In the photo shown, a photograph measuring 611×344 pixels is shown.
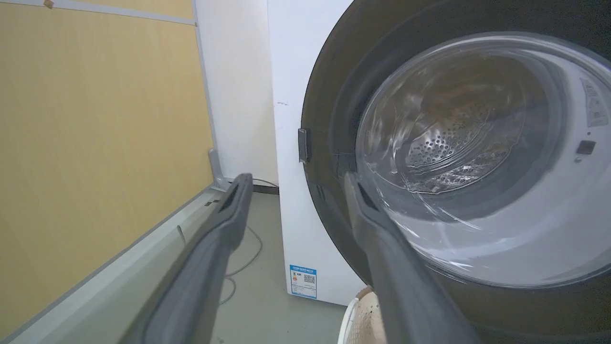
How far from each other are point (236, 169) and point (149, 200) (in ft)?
1.378

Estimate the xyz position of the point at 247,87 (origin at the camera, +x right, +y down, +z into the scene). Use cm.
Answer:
(-23.0, -33.2, 97.8)

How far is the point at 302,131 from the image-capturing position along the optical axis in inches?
15.52

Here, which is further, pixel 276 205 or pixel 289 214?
pixel 276 205

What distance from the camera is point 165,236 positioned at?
92.0 cm

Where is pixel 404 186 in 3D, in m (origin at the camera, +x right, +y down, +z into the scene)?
(0.203, 0.040, 0.467)

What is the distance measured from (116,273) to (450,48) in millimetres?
1048

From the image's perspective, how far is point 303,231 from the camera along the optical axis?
529 mm

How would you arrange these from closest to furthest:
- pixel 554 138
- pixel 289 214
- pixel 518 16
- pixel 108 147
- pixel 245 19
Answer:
1. pixel 518 16
2. pixel 554 138
3. pixel 289 214
4. pixel 108 147
5. pixel 245 19

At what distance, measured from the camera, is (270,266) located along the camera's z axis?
0.770 m

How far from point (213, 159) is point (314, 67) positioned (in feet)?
2.894

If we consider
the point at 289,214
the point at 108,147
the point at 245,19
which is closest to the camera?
the point at 289,214

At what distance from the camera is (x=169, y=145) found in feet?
2.853

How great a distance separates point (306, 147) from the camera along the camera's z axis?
40.4cm

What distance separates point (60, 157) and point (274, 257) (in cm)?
65.6

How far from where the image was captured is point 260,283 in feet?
2.351

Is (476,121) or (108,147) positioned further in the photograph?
(108,147)

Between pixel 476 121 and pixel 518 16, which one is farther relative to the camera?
pixel 476 121

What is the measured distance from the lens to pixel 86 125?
601 mm

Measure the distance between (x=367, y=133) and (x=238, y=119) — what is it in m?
0.761

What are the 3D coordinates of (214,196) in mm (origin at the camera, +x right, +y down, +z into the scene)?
(-448, 150, 1179)

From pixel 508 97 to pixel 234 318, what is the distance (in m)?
0.771

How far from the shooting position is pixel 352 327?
0.457 meters
